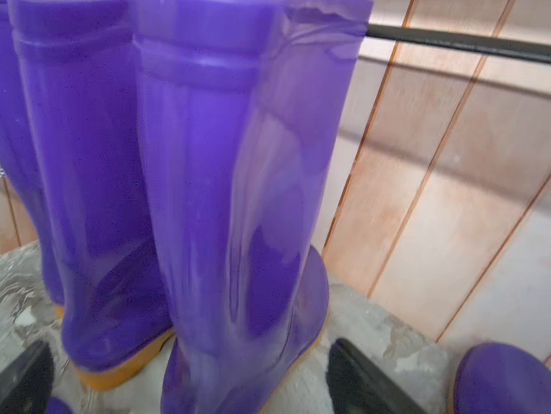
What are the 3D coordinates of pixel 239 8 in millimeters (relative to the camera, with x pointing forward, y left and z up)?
(66, 8, 41)

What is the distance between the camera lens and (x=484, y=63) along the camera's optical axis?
326 millimetres

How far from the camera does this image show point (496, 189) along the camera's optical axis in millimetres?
354

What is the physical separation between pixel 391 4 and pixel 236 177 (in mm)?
323

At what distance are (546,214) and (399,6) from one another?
0.704 ft

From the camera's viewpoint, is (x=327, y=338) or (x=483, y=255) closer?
(x=327, y=338)

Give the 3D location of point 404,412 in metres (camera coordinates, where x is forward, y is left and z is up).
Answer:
(0.078, -0.025, -0.039)

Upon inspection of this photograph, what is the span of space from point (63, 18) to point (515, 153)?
37.1 cm

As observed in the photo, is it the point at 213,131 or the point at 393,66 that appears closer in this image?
the point at 213,131

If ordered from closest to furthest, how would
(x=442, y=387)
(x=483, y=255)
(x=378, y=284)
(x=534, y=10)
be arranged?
(x=534, y=10), (x=442, y=387), (x=483, y=255), (x=378, y=284)

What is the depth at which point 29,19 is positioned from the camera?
0.079m

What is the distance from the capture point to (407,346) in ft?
1.205

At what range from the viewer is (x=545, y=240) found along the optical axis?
1.139 ft

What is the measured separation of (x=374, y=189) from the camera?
413 mm

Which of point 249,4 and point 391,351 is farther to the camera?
point 391,351

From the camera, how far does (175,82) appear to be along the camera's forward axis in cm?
7.2

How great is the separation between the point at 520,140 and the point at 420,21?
0.130 m

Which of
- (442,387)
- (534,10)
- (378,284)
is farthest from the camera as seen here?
(378,284)

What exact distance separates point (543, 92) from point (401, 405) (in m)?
0.324

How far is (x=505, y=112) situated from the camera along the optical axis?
331 millimetres

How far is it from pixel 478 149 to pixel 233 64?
34.1 cm

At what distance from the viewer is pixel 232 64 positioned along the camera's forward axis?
0.070m

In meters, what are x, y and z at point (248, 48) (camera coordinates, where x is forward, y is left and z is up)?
(0.070, 0.006, 0.034)
